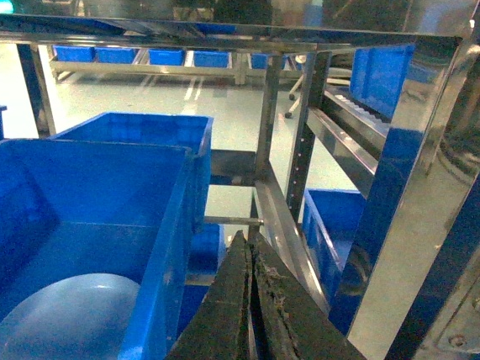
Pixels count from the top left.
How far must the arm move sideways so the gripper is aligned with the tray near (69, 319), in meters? 0.200 meters to the left
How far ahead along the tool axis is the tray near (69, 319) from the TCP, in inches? 7.6 inches
